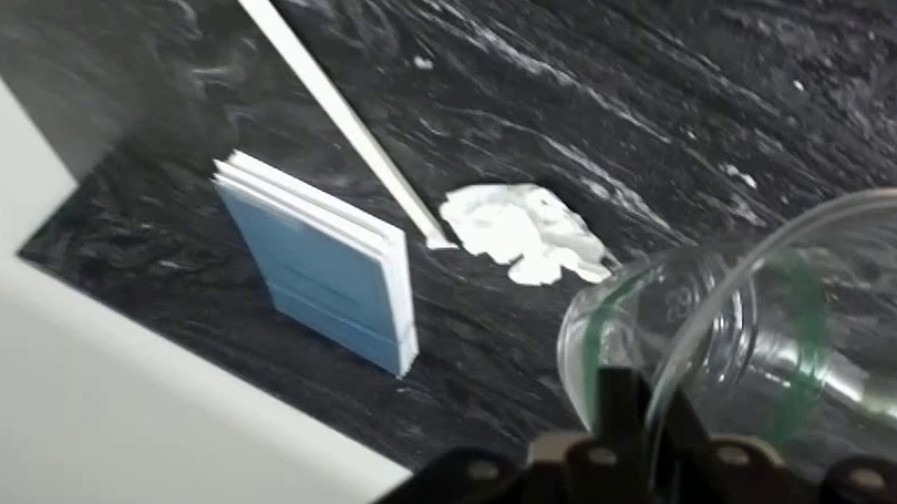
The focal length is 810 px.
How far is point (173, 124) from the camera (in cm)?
64.1
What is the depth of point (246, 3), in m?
0.455
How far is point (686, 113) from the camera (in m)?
0.369
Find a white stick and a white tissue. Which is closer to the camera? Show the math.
White stick: pixel (365, 150), depth ≈ 52.4 cm
White tissue: pixel (518, 227), depth ≈ 46.5 cm
Compare the depths: 46.5 < 52.4
Closer to the camera: white tissue
